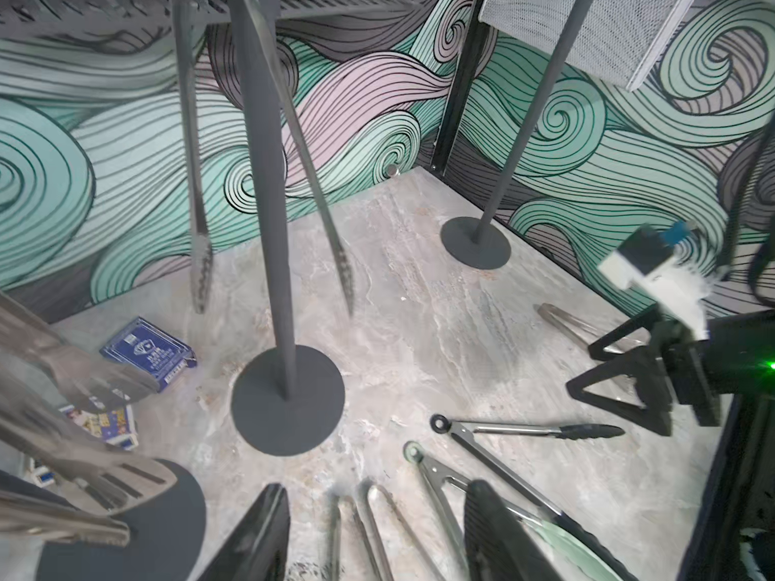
[INFO] the blue box at (x=143, y=346) offset from gripper (L/R): 30 centimetres left.
[INFO] axial distance tip to the blue box at (x=143, y=346): 30 centimetres.
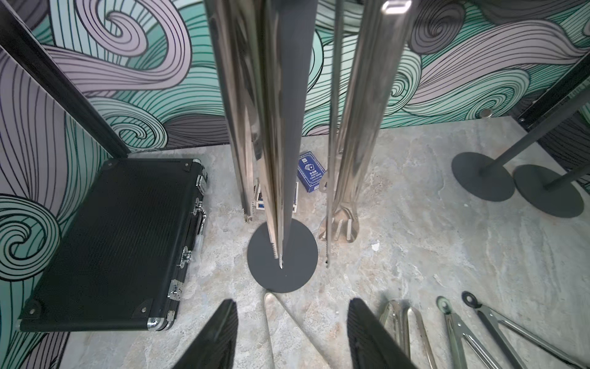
[INFO] the black case at (x=109, y=285) offset from gripper (L/R): 30 centimetres left.
[INFO] axial distance tip to the blue box at (x=310, y=169): 41 centimetres.
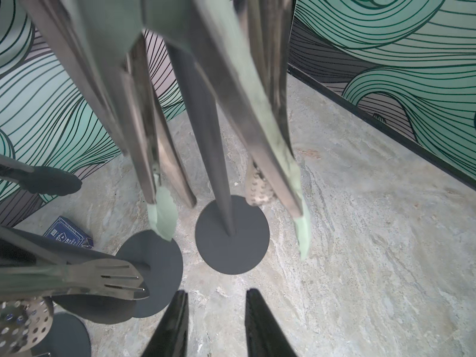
[INFO] the blue box at (x=63, y=231) offset from gripper (L/R): 31 centimetres left.
[INFO] axial distance tip to the blue box at (x=63, y=231): 26 centimetres.
